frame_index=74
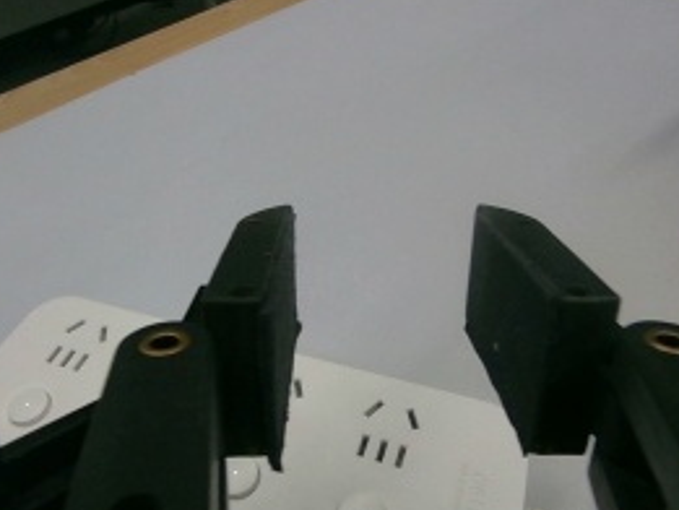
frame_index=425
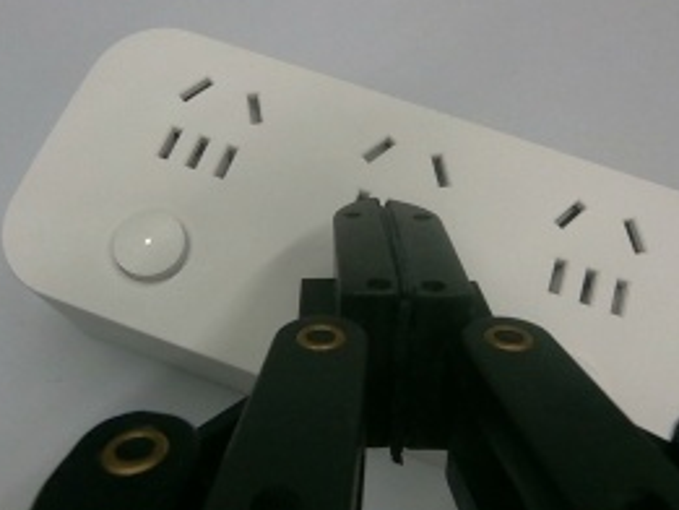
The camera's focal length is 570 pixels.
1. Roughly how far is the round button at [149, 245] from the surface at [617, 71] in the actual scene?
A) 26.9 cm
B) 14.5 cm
B
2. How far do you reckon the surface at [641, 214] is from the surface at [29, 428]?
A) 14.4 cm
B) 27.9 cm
A
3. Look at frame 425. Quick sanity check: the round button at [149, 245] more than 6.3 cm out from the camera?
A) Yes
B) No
A
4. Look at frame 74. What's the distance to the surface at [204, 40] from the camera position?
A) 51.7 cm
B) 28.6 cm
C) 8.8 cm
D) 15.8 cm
A
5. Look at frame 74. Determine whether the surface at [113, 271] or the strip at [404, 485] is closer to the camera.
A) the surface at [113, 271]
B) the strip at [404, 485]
B
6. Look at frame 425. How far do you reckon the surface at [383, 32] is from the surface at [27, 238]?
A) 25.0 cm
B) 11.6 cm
B
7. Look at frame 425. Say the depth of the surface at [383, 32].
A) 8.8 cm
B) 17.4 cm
B
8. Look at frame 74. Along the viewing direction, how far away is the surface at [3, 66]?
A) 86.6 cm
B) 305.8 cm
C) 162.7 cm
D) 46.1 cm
C
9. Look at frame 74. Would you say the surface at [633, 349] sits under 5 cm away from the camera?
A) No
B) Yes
A
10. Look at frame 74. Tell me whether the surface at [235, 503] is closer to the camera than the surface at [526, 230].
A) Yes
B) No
B
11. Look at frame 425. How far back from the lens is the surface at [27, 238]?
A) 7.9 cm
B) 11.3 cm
B
